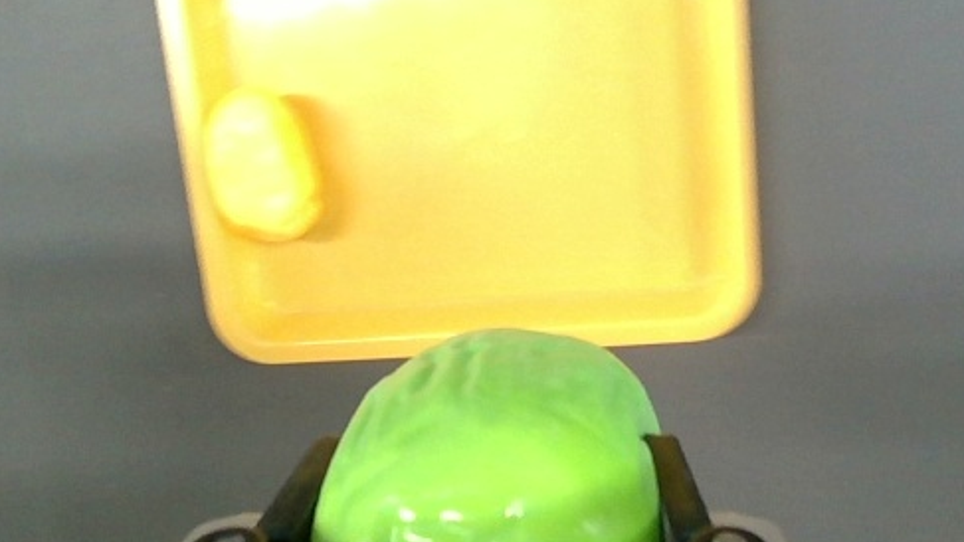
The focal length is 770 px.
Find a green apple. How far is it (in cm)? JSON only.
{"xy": [487, 507], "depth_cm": 11.4}
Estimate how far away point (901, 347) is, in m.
0.466
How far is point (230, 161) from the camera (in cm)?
42.5
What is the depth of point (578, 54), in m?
0.450
